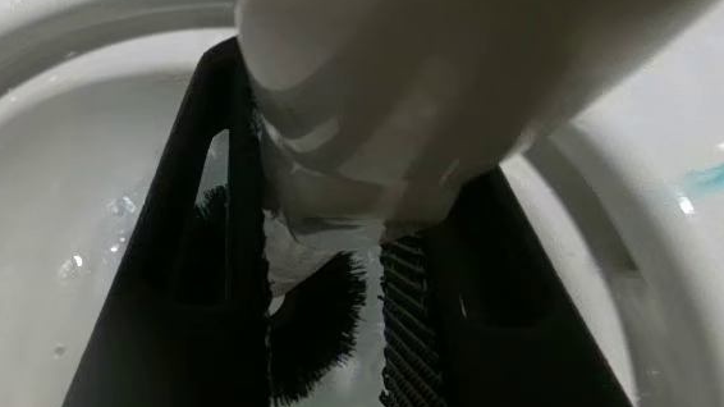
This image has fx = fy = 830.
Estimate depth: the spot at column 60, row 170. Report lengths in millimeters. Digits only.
267

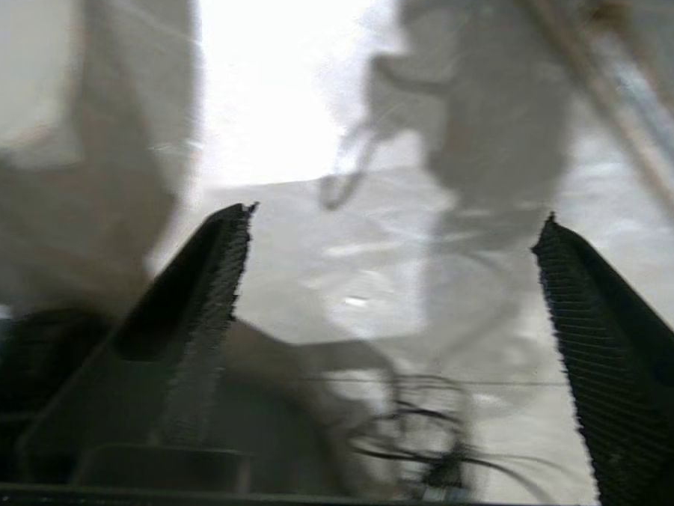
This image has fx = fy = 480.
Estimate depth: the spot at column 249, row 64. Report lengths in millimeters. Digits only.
385

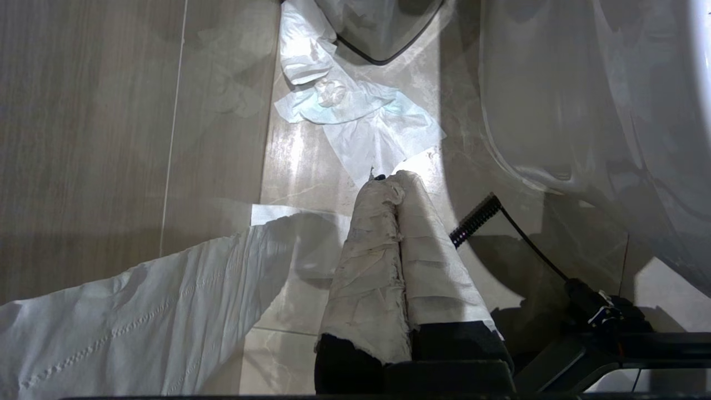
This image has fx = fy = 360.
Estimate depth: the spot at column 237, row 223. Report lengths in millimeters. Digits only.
500

